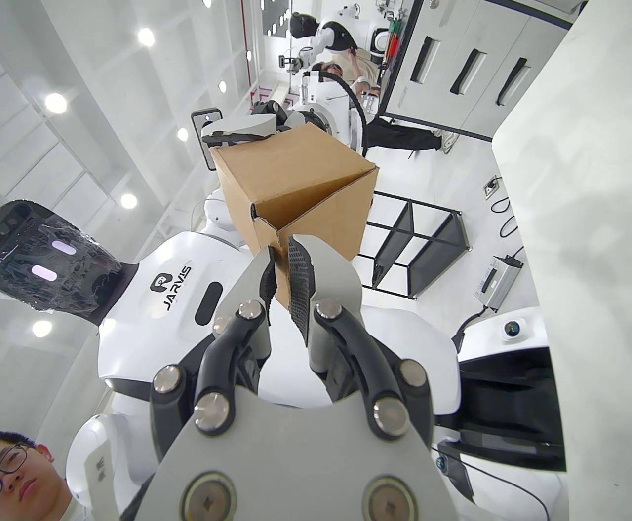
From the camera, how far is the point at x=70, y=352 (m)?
3.667 metres

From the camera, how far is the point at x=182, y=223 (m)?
4.732 metres

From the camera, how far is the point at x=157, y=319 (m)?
0.334 metres

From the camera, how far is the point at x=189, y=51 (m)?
4.425 metres

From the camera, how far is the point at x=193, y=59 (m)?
4.548 metres

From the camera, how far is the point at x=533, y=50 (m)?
0.564 metres

